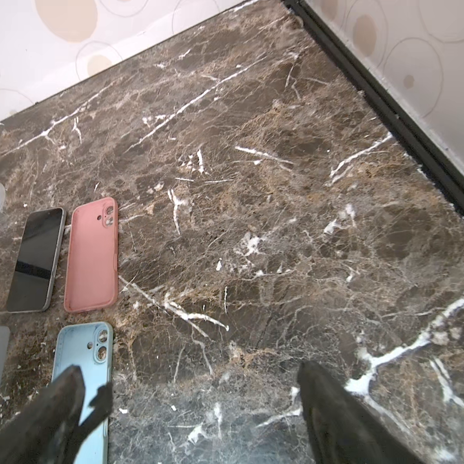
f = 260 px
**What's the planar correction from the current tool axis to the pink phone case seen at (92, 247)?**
Left 14.0 cm, then down 10.6 cm

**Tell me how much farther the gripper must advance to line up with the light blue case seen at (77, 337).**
17.6 cm

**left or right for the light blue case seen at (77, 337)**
Left

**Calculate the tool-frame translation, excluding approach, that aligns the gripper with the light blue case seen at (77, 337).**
Left 14.3 cm, then down 17.7 cm

